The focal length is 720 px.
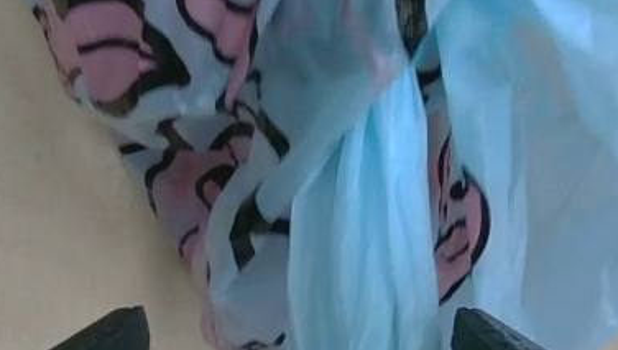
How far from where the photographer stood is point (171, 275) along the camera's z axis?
0.27 meters

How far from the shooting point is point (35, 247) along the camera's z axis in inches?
9.89

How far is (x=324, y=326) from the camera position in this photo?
123 millimetres

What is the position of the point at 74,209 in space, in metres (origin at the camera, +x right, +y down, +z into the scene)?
(-0.084, 0.013, 0.255)

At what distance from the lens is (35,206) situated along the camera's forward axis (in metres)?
0.25

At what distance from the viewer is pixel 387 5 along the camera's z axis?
0.13 meters

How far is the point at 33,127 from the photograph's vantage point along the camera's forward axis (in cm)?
25.0

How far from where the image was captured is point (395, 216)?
12.3cm

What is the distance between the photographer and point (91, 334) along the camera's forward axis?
0.397 ft

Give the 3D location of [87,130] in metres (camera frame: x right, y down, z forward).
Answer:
(-0.079, -0.016, 0.256)

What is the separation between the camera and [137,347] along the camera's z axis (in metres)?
0.14
